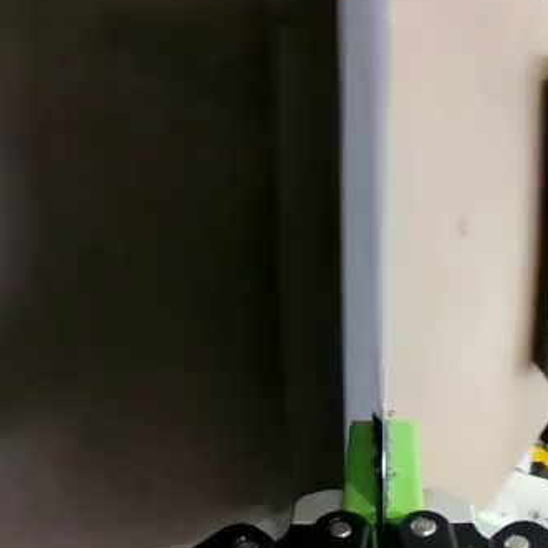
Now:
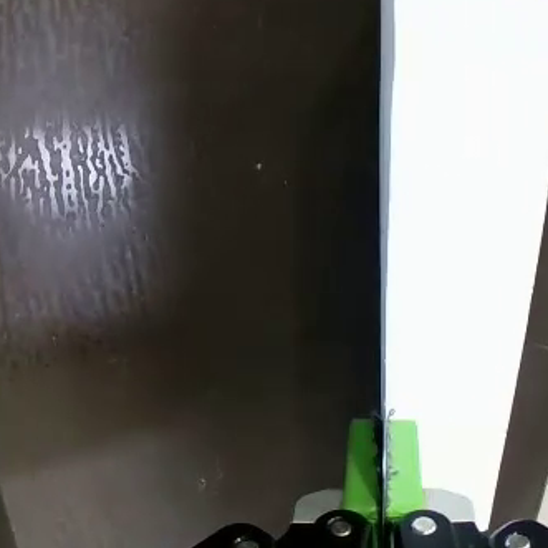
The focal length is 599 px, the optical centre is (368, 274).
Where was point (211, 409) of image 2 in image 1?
out of view
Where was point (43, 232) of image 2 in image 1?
out of view
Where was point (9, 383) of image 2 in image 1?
out of view
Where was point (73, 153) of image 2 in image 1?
out of view
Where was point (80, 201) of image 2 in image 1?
out of view
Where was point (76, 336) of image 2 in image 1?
out of view
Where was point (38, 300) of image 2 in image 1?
out of view
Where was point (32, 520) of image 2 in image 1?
out of view
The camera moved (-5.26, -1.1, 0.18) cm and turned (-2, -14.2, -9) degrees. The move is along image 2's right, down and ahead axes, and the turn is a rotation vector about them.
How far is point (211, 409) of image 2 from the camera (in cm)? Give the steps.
Match in image 1: out of view, so can't triangulate
Estimated depth: about 18.8 cm
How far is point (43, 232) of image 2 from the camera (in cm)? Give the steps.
Match in image 1: out of view, so can't triangulate
Estimated depth: about 13.8 cm
